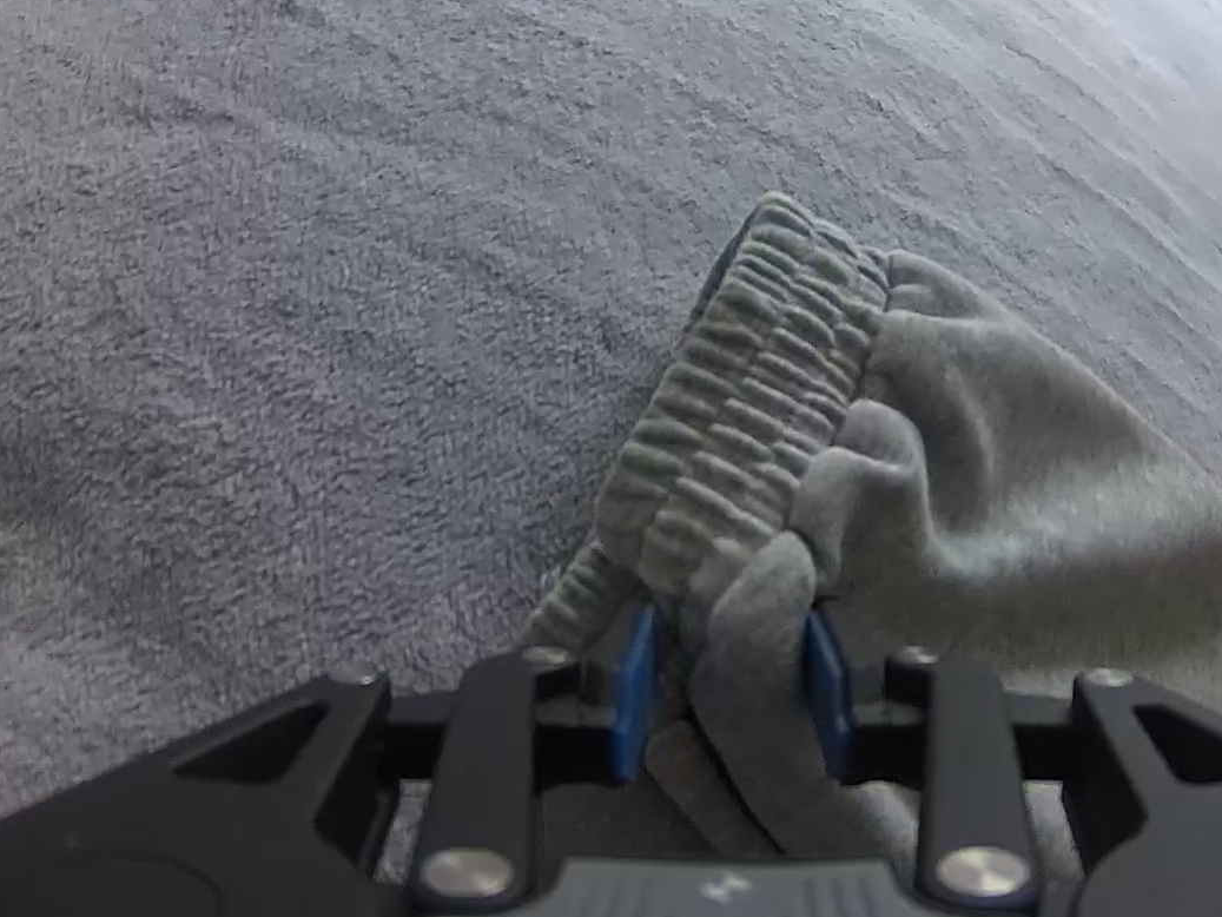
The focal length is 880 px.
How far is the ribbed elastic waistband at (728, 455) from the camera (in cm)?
16.8
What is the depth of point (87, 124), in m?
0.188
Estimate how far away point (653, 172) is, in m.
0.269
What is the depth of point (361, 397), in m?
0.186
